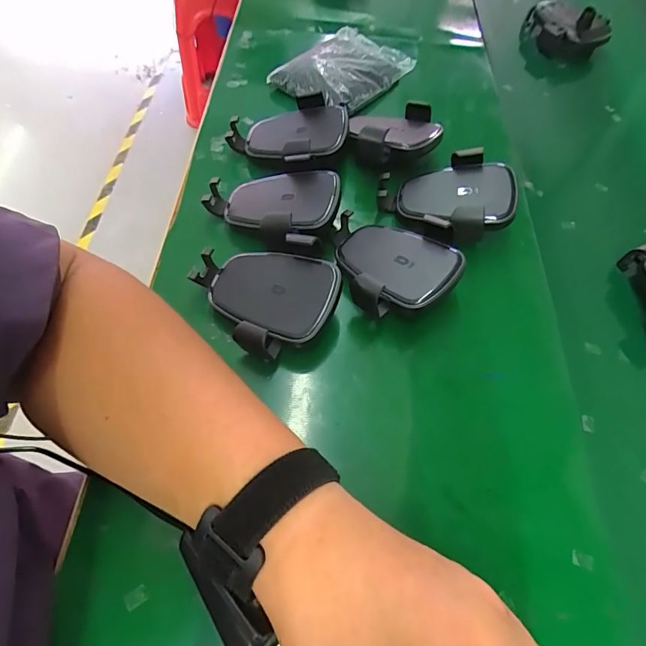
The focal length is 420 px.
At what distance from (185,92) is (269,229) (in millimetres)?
1534

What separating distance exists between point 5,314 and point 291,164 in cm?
26.1

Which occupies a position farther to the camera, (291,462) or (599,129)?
(599,129)

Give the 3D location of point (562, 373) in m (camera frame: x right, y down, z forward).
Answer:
(0.190, 0.040, 0.331)

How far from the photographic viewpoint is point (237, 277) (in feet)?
1.108

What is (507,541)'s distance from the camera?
27.3 cm

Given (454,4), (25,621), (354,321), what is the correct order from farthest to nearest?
(454,4) → (354,321) → (25,621)

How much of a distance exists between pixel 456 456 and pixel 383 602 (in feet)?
0.522

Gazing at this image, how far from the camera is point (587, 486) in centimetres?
29.2

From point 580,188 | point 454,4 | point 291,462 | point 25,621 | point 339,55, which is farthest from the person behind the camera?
point 580,188

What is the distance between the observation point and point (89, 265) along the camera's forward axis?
0.251m

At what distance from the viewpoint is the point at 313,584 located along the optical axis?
165 mm

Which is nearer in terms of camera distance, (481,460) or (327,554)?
(327,554)

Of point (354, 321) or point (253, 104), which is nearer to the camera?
point (354, 321)

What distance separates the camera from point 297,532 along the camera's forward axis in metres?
0.176

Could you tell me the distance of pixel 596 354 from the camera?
34.4 centimetres

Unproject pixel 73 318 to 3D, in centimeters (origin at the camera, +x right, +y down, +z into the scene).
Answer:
(-13.5, -0.2, 22.6)

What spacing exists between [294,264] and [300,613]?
0.748ft

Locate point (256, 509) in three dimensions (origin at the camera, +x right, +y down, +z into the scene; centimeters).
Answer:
(-2.9, 8.1, 18.1)

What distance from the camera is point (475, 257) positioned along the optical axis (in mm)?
365

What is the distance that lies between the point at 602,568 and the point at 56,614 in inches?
13.03

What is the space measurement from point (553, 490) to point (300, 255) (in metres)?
0.248

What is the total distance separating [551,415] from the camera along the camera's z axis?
315mm
